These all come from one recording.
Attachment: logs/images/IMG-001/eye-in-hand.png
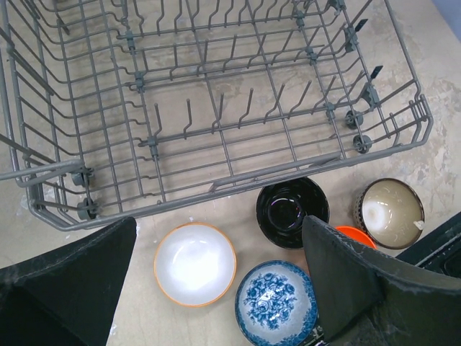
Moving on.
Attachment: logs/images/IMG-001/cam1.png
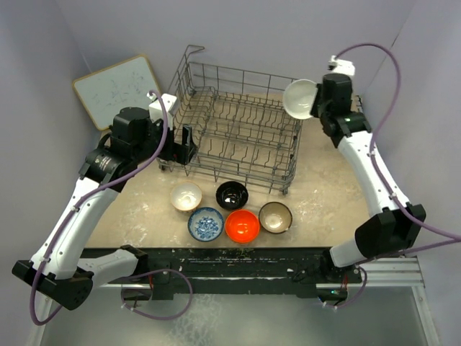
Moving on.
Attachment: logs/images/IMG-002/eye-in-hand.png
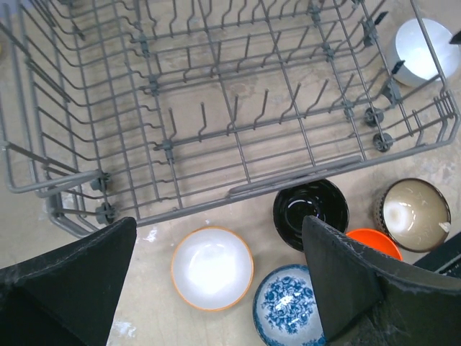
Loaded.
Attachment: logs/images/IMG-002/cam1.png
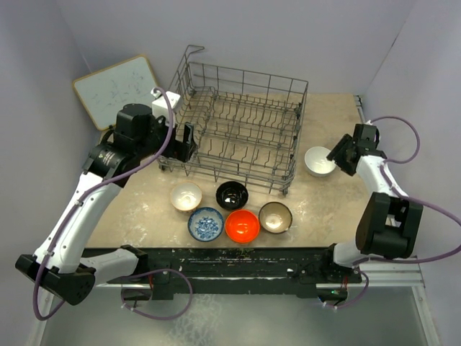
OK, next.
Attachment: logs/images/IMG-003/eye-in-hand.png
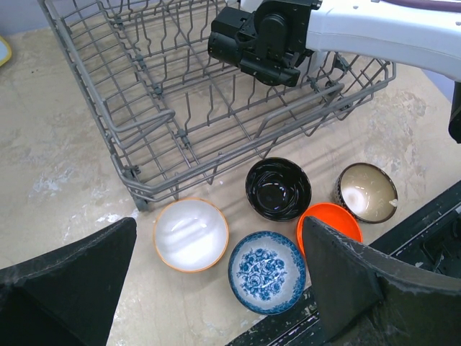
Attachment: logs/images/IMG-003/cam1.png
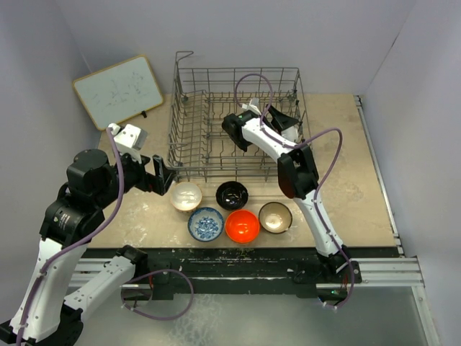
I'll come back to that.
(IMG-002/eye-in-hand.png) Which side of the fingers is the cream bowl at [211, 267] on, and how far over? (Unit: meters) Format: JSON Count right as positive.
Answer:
{"right_m": -0.024}
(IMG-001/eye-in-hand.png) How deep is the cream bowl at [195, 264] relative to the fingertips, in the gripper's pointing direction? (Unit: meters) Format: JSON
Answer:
{"value_m": 0.105}
